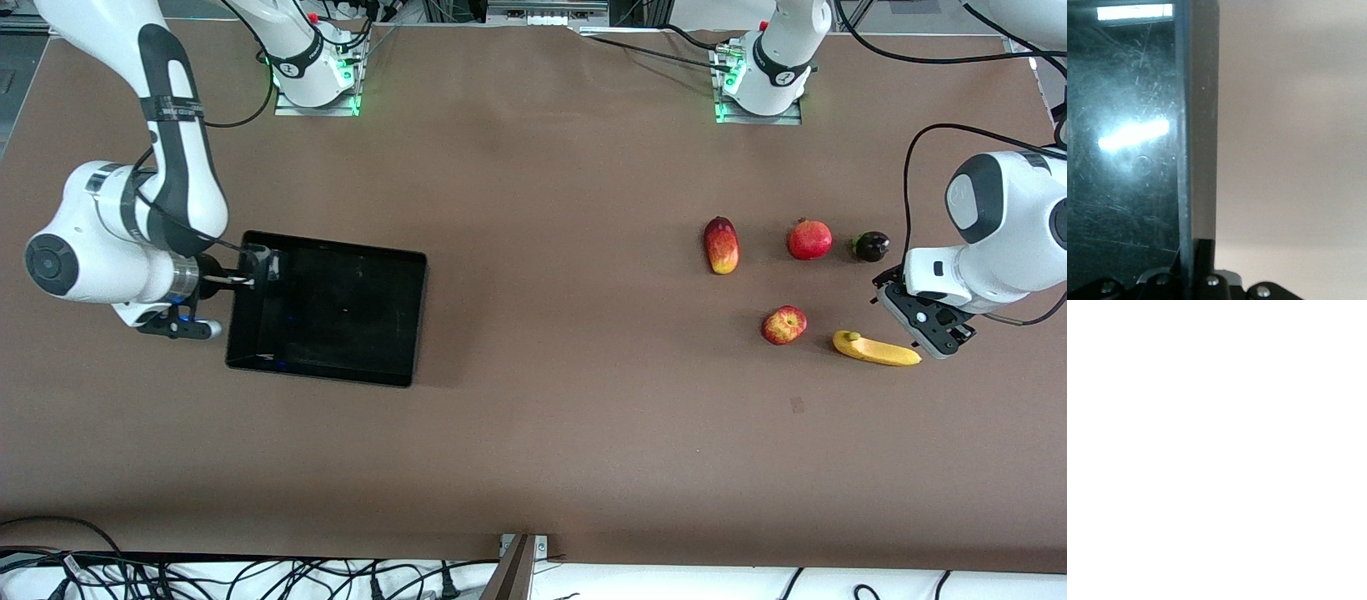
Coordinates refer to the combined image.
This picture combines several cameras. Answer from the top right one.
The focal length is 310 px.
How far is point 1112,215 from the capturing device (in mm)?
238

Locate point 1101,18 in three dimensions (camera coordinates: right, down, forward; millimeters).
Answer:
(-76, -87, 201)

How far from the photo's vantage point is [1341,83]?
230 mm

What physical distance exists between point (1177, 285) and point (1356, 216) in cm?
21.6

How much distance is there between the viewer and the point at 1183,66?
0.328 feet

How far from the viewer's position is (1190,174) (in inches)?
4.39

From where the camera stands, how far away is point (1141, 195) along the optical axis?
0.757 ft

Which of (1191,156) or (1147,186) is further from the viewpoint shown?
(1147,186)

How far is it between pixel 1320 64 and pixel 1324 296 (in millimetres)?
242

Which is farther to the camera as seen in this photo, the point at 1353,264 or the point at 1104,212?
the point at 1353,264

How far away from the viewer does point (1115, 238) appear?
9.50 inches

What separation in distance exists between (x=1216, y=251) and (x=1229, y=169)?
9.4 centimetres

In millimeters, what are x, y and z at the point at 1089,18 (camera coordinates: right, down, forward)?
(-84, -87, 202)

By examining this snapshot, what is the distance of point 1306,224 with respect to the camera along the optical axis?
288 millimetres

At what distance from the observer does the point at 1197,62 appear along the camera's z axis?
111 millimetres

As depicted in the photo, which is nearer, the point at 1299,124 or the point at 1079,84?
the point at 1079,84

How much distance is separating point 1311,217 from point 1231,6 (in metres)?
0.193
